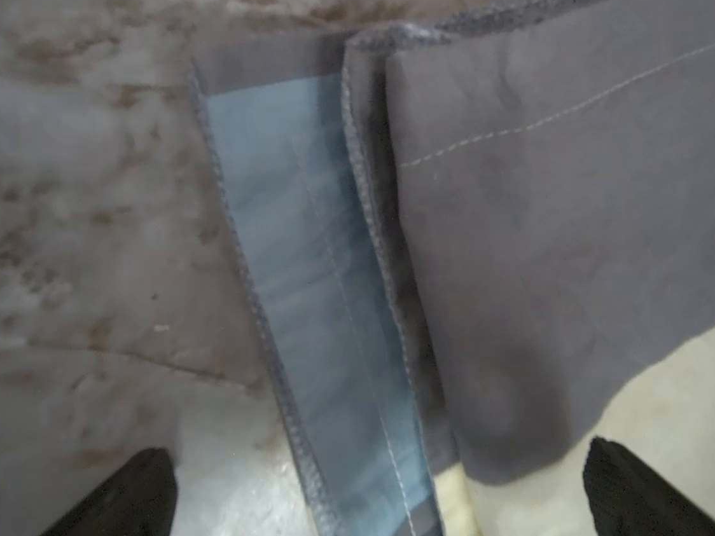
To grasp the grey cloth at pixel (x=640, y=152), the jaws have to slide right.
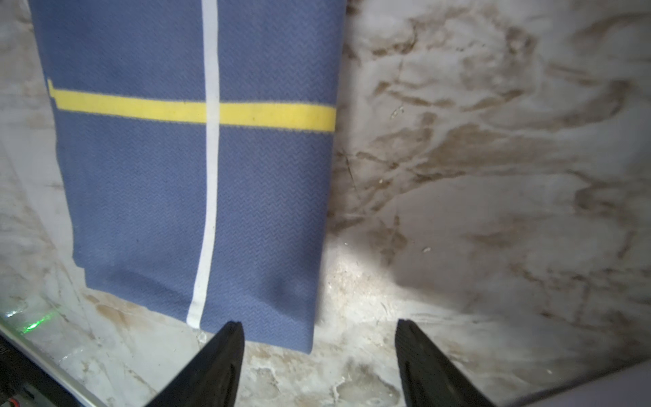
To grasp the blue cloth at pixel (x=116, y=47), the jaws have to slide left.
